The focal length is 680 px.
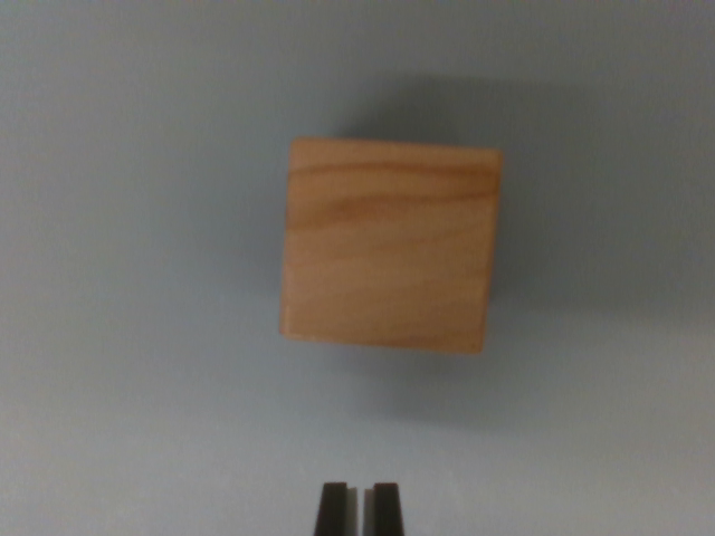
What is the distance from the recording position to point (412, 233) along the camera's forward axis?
144 mm

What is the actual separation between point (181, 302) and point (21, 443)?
0.062 metres

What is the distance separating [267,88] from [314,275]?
6.4 cm

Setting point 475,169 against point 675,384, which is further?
point 675,384

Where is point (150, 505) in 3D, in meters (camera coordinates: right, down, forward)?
(-0.061, 0.066, 0.197)

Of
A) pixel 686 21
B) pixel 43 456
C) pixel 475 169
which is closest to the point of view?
pixel 475 169

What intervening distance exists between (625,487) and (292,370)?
3.86 inches

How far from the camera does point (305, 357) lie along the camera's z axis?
19.1 cm

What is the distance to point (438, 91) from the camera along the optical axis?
181 millimetres

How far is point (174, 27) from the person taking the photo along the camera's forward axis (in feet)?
0.597

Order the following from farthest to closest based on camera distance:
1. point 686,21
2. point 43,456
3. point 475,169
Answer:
point 43,456, point 686,21, point 475,169

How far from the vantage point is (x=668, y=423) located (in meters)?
0.188

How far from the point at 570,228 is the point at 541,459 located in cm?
6.5

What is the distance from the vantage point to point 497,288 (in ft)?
0.611

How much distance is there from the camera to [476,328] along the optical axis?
0.476ft

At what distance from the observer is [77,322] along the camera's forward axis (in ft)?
0.630

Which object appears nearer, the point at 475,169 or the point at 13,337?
the point at 475,169

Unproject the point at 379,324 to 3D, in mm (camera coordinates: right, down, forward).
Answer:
(4, 11, 146)

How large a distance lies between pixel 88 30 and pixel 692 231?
16.9 cm

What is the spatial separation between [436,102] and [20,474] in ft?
0.515

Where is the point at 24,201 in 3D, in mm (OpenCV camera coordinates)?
(-93, -20, 189)

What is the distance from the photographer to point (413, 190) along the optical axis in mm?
143
